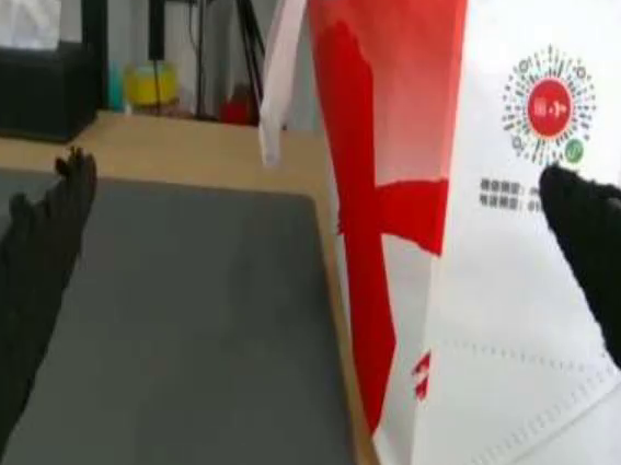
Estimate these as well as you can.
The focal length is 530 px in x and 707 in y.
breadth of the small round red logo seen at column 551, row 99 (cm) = 2
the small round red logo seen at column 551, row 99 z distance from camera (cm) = 26
